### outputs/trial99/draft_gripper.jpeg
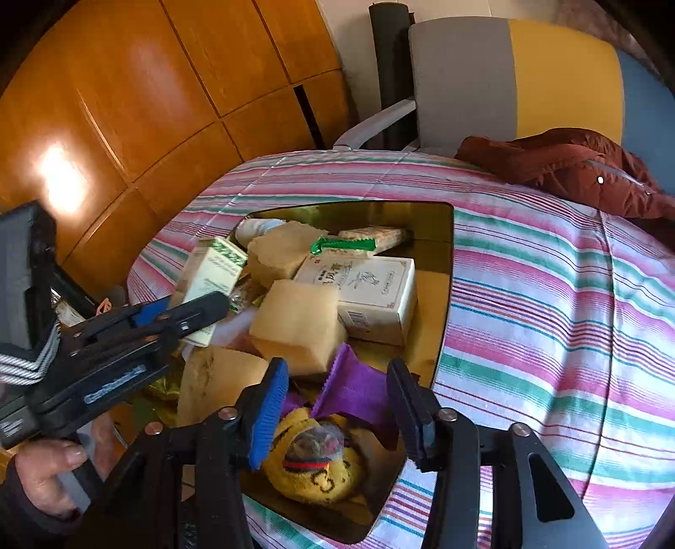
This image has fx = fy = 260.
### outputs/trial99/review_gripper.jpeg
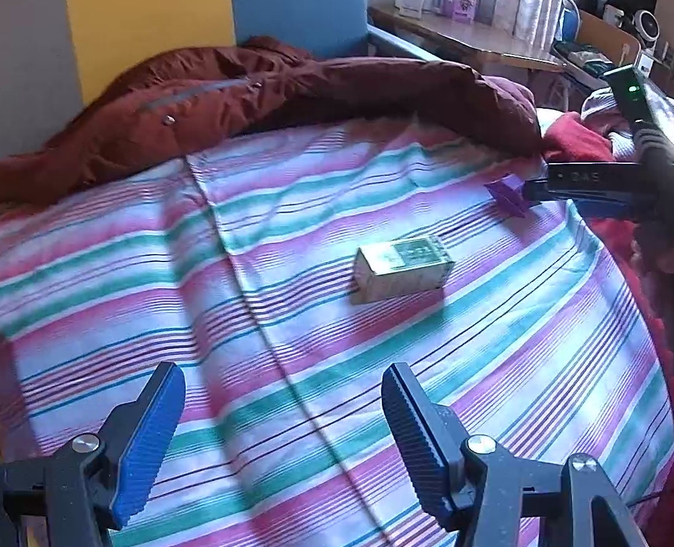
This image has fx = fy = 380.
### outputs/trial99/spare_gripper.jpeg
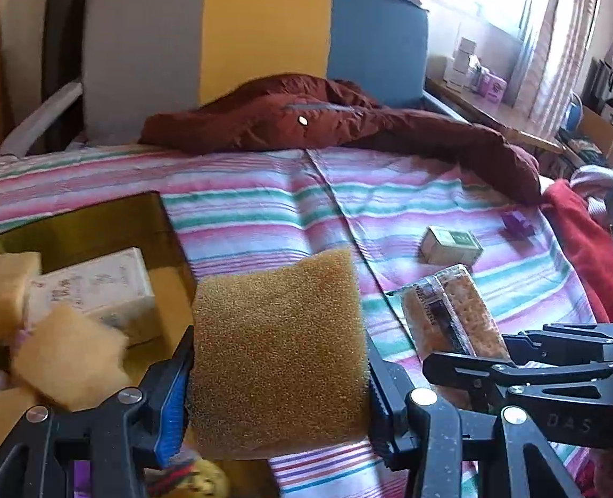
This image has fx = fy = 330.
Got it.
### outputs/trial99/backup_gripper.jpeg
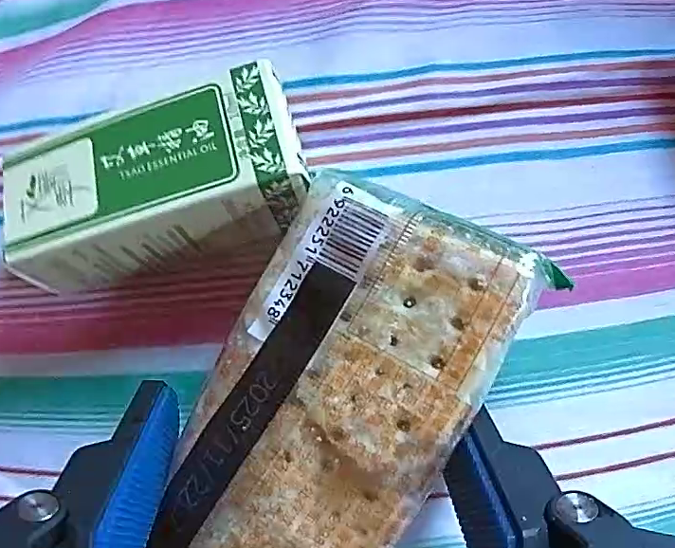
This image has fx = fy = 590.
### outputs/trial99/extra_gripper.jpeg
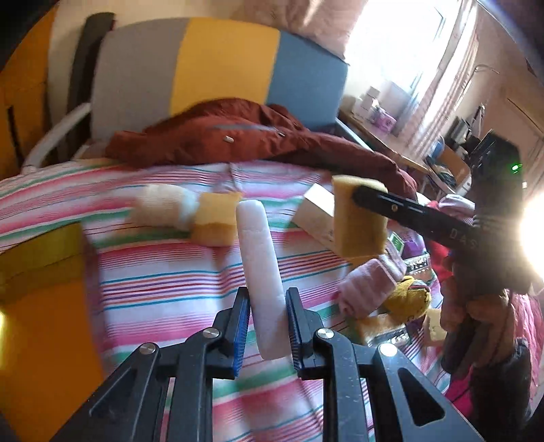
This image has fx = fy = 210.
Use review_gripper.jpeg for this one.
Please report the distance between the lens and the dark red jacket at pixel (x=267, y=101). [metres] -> 0.396m
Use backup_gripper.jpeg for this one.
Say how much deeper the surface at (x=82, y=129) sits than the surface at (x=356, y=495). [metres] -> 0.025m
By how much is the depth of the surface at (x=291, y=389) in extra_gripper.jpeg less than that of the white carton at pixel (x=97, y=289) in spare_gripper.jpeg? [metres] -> 0.025m
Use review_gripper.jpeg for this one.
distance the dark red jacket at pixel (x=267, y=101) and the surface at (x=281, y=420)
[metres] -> 0.342m
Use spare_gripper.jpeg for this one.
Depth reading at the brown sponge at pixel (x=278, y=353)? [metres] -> 0.089m
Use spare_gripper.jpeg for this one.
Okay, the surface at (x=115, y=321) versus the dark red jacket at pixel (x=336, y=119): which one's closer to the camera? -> the surface at (x=115, y=321)
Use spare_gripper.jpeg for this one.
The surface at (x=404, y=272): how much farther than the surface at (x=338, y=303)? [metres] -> 0.230m
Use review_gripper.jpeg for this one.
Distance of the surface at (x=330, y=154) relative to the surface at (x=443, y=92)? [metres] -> 0.186m
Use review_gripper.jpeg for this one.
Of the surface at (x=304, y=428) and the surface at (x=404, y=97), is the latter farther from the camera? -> yes
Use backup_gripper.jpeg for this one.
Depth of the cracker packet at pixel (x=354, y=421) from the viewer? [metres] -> 0.099m
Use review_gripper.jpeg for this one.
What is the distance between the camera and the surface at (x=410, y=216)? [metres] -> 0.351m
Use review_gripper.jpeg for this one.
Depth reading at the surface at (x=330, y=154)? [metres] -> 0.403m
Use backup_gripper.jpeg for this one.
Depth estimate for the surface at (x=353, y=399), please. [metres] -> 0.100m
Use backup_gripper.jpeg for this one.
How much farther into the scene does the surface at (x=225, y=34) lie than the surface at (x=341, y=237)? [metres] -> 0.052m
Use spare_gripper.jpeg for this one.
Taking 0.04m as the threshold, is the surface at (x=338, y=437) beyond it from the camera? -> yes
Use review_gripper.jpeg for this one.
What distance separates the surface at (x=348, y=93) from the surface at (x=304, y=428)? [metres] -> 0.383m
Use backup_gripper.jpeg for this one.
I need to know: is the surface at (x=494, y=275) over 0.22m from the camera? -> no
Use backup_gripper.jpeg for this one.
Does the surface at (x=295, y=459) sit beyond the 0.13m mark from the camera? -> no
